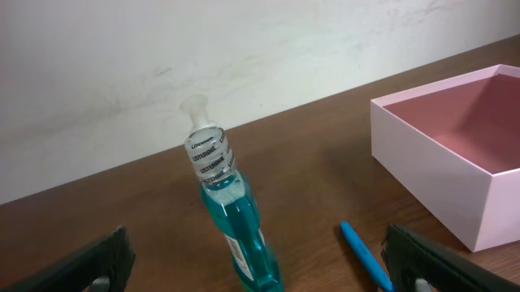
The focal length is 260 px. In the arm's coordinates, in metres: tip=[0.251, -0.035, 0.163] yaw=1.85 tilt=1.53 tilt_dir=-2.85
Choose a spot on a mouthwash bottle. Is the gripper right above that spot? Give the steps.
Mouthwash bottle: at (232, 219)
Spot straight below the gripper: below the image
Gap right in the image: about -0.035 m
Gap up in the image: about 0.075 m
Image right, in the arm's axes = (cos(yaw), sin(yaw)) = (cos(1.85), sin(1.85)) = (-0.276, 0.961)
Image up, in the arm's axes = (-sin(yaw), cos(yaw)) = (-0.961, -0.276)
Move = gap right * image right + gap up * image up = -0.035 * (-0.276, 0.961) + 0.075 * (-0.961, -0.276) = (-0.062, -0.054) m
New position = tip + move = (0.251, -0.035) + (-0.062, -0.054) = (0.189, -0.089) m
Length of the move = sqrt((-0.062)^2 + (-0.054)^2) = 0.082 m
Lined up (within 0.02 m)? 0.082 >= 0.02, so no
